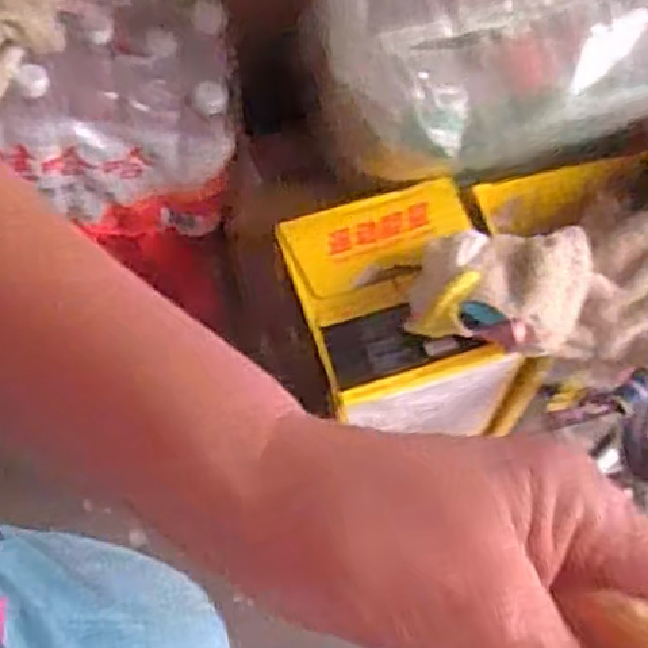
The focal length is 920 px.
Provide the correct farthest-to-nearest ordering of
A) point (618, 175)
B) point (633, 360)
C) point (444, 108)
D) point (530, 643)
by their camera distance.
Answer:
point (618, 175) > point (633, 360) > point (444, 108) > point (530, 643)

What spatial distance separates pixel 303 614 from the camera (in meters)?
0.21

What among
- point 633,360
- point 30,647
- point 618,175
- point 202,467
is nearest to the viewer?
point 202,467

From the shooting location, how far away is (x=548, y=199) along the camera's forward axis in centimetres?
111.4

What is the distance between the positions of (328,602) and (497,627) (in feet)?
0.13

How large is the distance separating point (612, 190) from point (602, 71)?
0.864 ft

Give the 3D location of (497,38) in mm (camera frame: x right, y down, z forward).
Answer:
(167, -275, 888)

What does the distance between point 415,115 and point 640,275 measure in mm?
299

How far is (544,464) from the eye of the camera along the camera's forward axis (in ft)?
0.73

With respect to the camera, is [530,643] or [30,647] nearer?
[530,643]

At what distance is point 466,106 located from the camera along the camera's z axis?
0.87m

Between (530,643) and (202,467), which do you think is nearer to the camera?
(530,643)

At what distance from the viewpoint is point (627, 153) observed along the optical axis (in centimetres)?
107.2

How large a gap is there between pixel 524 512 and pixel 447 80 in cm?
72.3

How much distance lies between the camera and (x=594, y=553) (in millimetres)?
219

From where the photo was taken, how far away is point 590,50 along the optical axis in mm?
876

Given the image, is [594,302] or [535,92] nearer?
[535,92]

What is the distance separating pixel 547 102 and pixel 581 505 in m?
0.71

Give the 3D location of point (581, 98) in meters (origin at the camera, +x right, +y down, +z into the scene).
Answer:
(0.243, -0.214, 0.872)

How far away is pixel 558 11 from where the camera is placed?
880mm

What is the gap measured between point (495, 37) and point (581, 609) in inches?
29.92

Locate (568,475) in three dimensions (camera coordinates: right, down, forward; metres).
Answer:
(0.059, 0.037, 0.222)

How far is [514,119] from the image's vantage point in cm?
87.8
